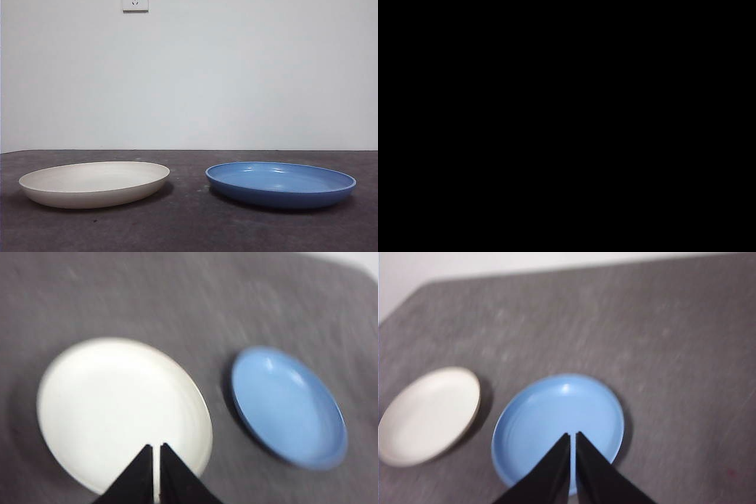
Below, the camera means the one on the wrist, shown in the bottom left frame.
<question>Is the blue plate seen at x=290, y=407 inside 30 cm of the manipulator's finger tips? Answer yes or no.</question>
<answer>No.</answer>
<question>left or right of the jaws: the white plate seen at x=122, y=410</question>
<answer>Left.</answer>
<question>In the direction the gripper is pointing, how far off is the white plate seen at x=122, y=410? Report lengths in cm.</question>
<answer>25 cm.</answer>
